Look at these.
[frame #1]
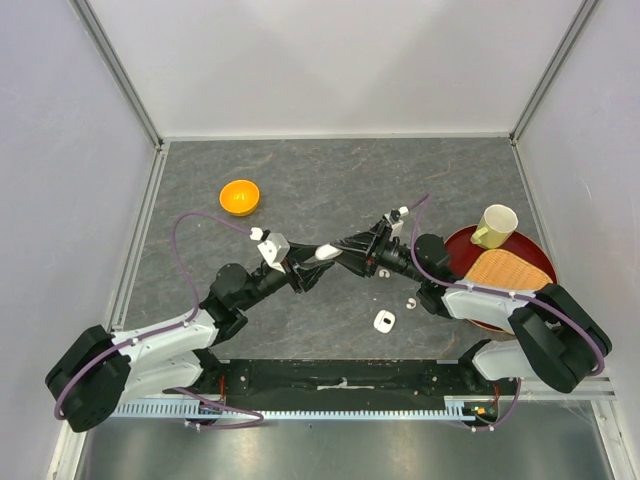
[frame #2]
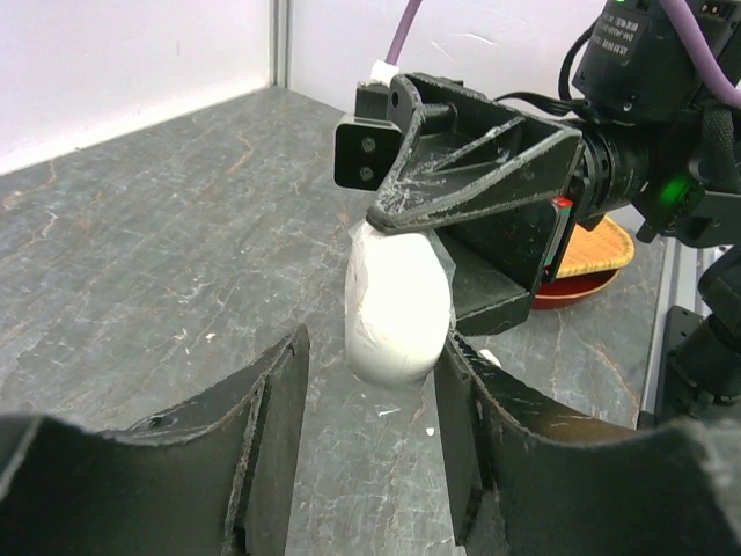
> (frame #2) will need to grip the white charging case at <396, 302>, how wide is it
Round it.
Around 3 centimeters
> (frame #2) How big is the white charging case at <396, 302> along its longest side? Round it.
Around 4 centimeters
